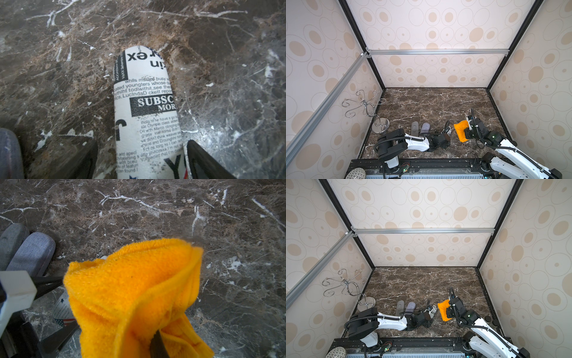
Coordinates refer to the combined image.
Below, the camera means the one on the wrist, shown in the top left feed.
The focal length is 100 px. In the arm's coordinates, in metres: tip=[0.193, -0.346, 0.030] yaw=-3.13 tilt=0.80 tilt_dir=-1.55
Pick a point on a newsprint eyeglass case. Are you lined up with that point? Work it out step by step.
Newsprint eyeglass case: pixel (144, 100)
Where the gripper would land, going straight down: (141, 146)
Offset right in the image ≈ 0.002 m
Offset up in the image ≈ 0.037 m
Image right, in the arm's axes = (cos(yaw), sin(yaw)) = (cos(-3.13), sin(-3.13)) = (-1.000, -0.012)
Image up, in the arm's axes = (-sin(yaw), cos(yaw)) = (0.012, -1.000)
Move = offset right * image right + offset up * image up = 0.002 * (-1.000, -0.012) + 0.037 * (0.012, -1.000) = (-0.002, -0.037) m
Target = tip + move = (0.193, -0.346) + (-0.002, -0.037) = (0.191, -0.383) m
Length of the move = sqrt((-0.002)^2 + (-0.037)^2) = 0.037 m
Lined up (within 0.02 m)? 0.037 >= 0.02, so no
